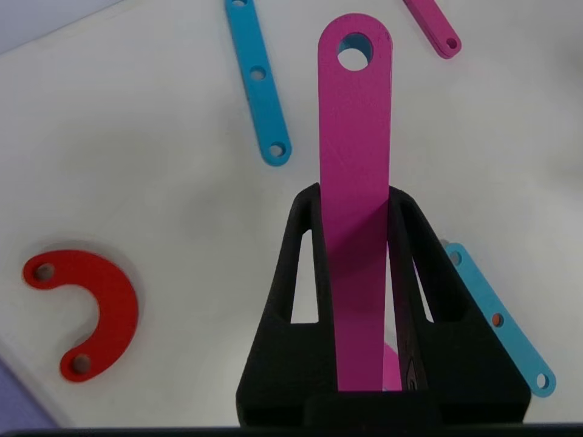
(1) The surface at column 113, row 292: more than 9.8cm from the lens or not?
[1] Yes
[2] No
Solution: [1] Yes
(2) The pink bar near column 354, row 152 is how far from the camera?
[1] 10.8cm
[2] 17.4cm
Solution: [1] 10.8cm
(3) How far away does the surface at column 268, row 184 sit from the point where this was shot?
[1] 42.7cm
[2] 74.6cm
[3] 24.4cm
[4] 130.3cm
Solution: [3] 24.4cm
(4) Between the surface at column 268, row 184 and the pink bar near column 354, row 152, what's the distance?
[1] 9.9cm
[2] 7.1cm
[3] 14.0cm
[4] 5.1cm
Solution: [3] 14.0cm
(5) Say the depth of the surface at column 126, row 257.
[1] 32.4cm
[2] 46.9cm
[3] 22.4cm
[4] 15.5cm
Solution: [3] 22.4cm
(6) Is the gap between the camera and the surface at column 245, row 144 smaller than 40cm?
[1] No
[2] Yes
Solution: [2] Yes
(7) What distance separates the surface at column 455, row 89 from the camera?
[1] 14.8cm
[2] 28.0cm
Solution: [2] 28.0cm
(8) Measure the surface at column 455, row 89 to the surface at column 113, row 292, straight line.
[1] 26.2cm
[2] 14.1cm
Solution: [1] 26.2cm
